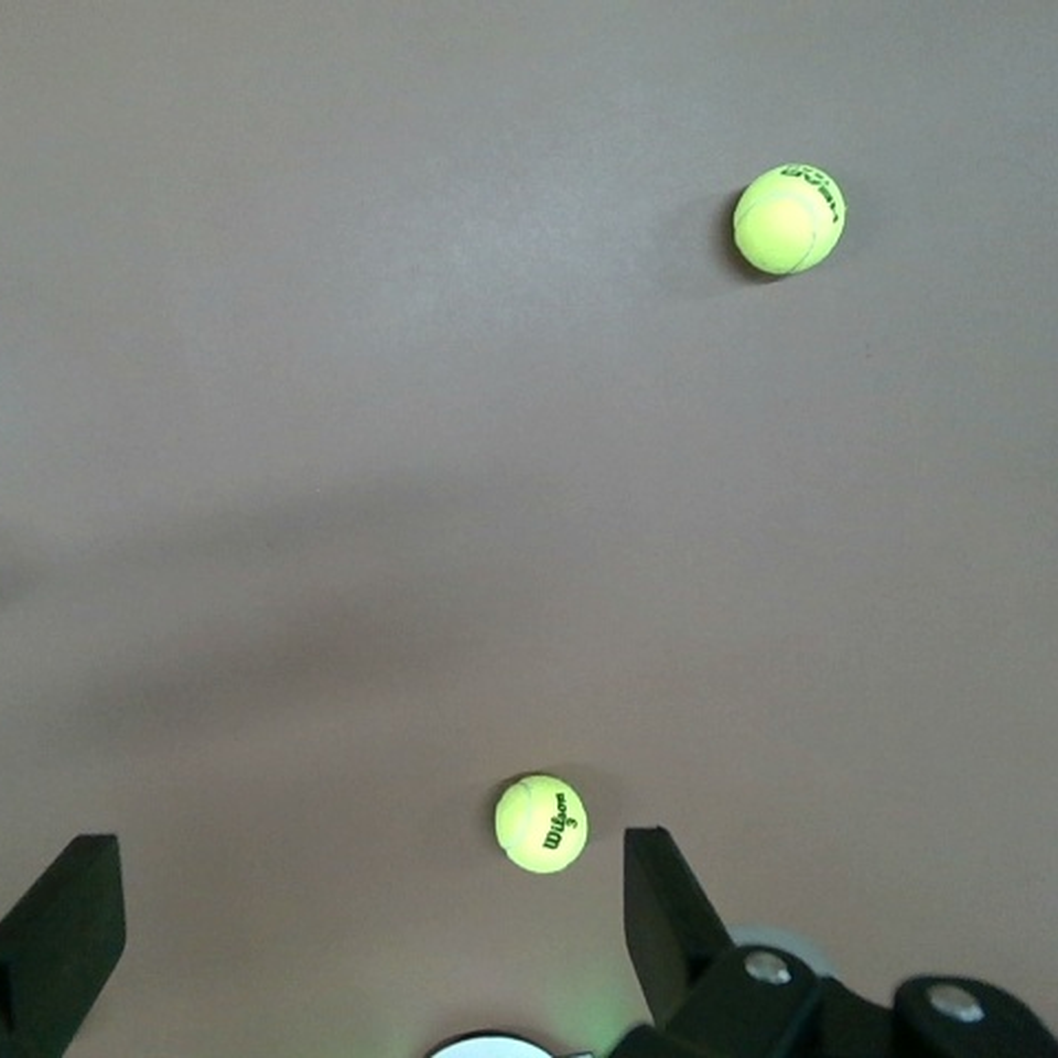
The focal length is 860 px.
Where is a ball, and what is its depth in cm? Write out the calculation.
Pixel: (790, 214)
Edges: (753, 183), (826, 256)
Span in pixels = √((826 - 753)² + (256 - 183)²) = 103 px
Actual span ≈ 6.6 cm
Distance = focal length · actual span / span in pixels = 860 · 6.6 / 103 = 55.1 cm
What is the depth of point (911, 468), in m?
0.617
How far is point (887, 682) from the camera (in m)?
0.652
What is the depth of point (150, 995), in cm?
70.2
